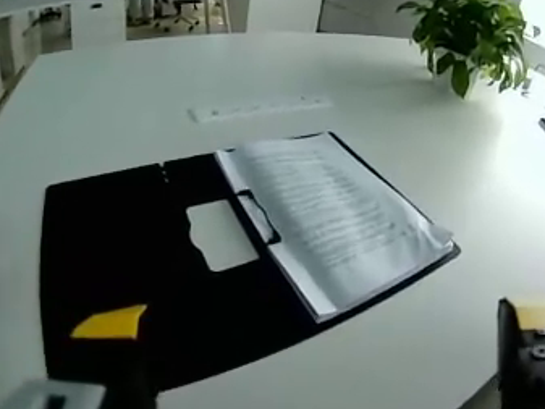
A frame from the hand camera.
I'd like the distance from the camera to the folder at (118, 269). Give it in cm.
34.5
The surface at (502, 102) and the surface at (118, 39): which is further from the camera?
surface at (118, 39)
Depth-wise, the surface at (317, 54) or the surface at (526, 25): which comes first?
surface at (526, 25)
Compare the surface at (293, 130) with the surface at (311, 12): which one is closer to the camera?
surface at (293, 130)
